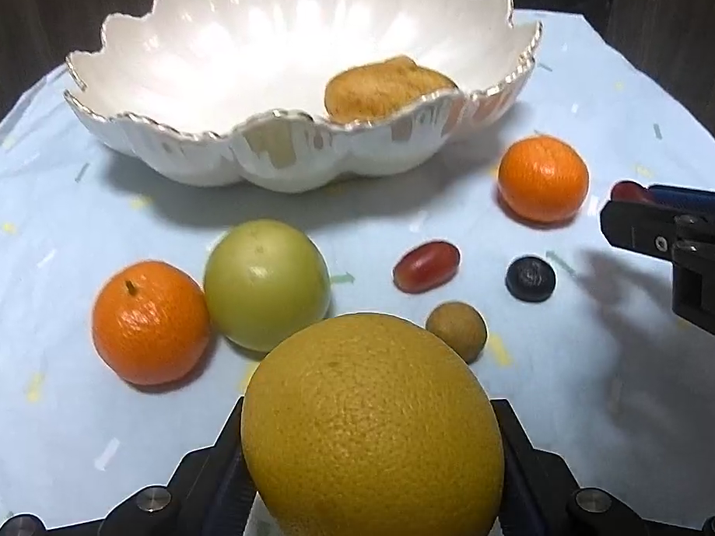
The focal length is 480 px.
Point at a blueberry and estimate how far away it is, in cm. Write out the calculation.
Pixel: (529, 277)
Endpoints: (530, 255), (530, 303)
Apparent size = 303 - 255 = 48 px
Actual size ~ 2.1 cm
Depth = focal length * actual size / apparent size = 480 * 2.1 / 48 = 21.0 cm
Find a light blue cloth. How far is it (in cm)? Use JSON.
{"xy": [13, 435], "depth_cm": 14.5}
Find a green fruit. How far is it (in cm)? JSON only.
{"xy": [266, 283], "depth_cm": 15.7}
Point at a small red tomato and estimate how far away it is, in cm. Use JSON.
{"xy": [426, 264], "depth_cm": 19.4}
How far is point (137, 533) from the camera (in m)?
0.064
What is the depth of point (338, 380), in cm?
8.2
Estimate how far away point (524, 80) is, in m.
0.206
